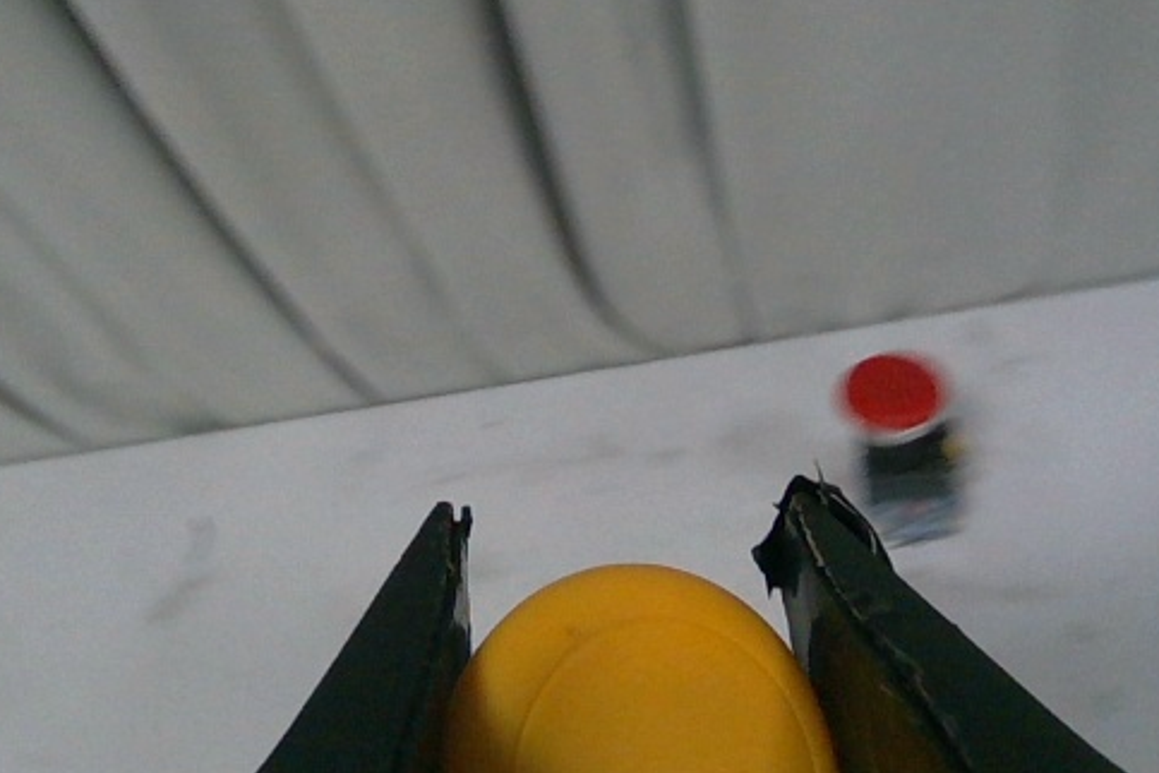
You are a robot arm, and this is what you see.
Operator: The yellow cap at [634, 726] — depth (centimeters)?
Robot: 7.9 centimeters.
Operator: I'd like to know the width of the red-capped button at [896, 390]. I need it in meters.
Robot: 0.037 meters.
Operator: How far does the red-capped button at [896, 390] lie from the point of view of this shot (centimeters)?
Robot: 35.1 centimeters.
